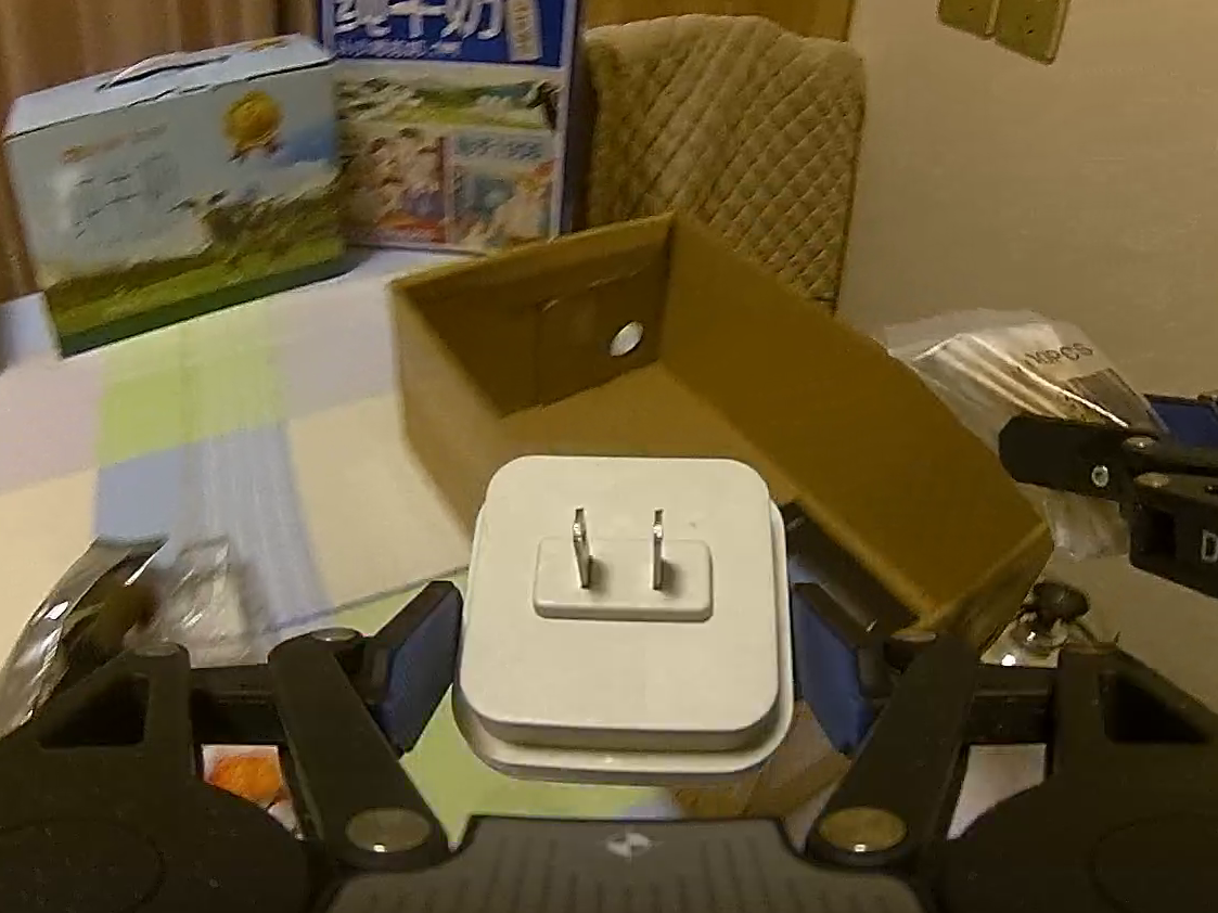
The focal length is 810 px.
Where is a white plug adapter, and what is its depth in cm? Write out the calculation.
Pixel: (626, 635)
Edges: (465, 617), (789, 622)
Size in the image = √((789 − 465)² + (622 − 617)²) = 324 px
Actual size ≈ 5.6 cm
Distance = focal length × actual size ÷ size in the image = 810 × 5.6 ÷ 324 = 14.0 cm
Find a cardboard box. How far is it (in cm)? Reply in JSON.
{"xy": [174, 185], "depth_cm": 54.3}
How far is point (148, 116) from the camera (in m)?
0.499
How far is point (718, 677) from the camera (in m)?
0.126
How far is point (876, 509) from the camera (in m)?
0.475
